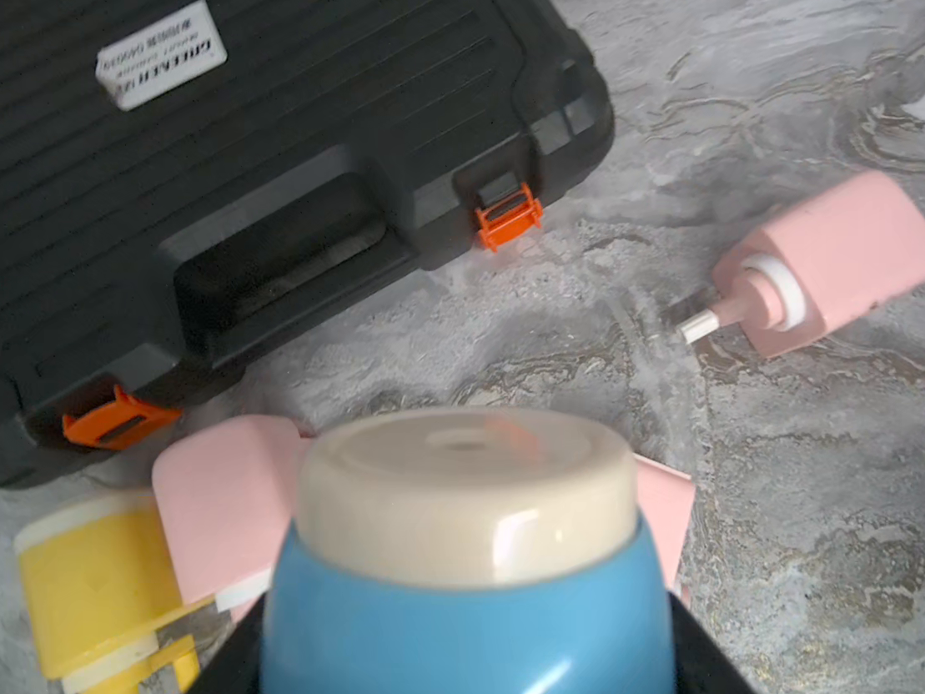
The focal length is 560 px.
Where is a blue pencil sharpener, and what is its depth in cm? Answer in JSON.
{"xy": [465, 668], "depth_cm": 6.0}
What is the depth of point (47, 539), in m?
0.234
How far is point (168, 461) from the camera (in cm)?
24.6
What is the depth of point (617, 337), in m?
0.318
